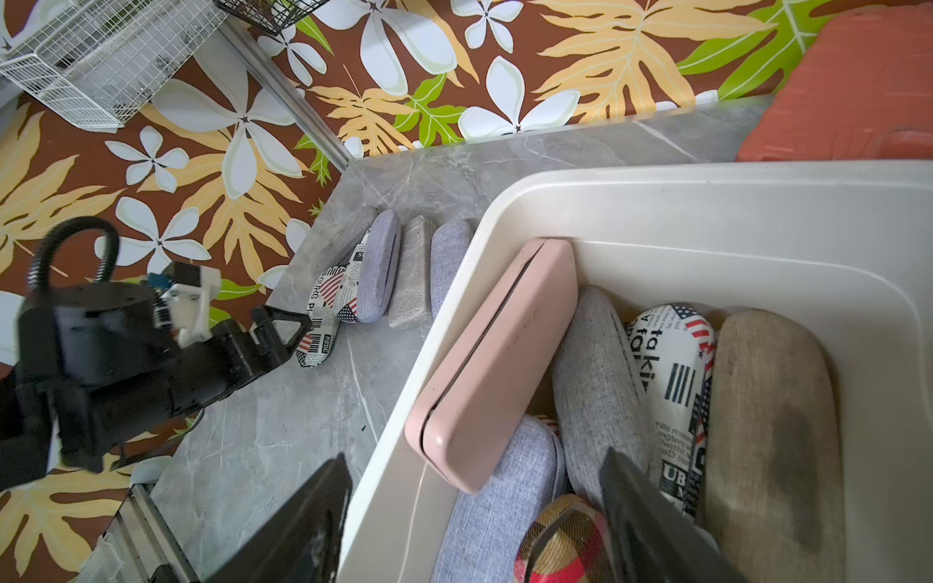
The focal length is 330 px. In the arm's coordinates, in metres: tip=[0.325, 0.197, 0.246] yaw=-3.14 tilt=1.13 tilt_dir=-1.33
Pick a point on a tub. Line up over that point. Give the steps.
Tub: at (706, 201)
Where the gripper would land: (556, 504)
Offset right in the picture ≈ 0.109 m
Offset up in the picture ≈ 0.127 m
Picture right, in the arm's axes = (cos(yaw), sin(yaw)) = (cos(-3.14), sin(-3.14)) = (-1.000, -0.002)
Picture up, in the arm's axes = (-sin(yaw), cos(yaw)) = (0.002, -1.000)
Move = offset right * picture right + offset up * picture up = 0.109 * (-1.000, -0.002) + 0.127 * (0.002, -1.000) = (-0.109, -0.127) m
Target = tip + move = (0.325, 0.197) + (-0.109, -0.127) = (0.216, 0.070) m
Distance to move = sqrt((-0.109)^2 + (-0.127)^2) = 0.167 m
Lined up already (within 0.02 m)? 0.167 >= 0.02, so no
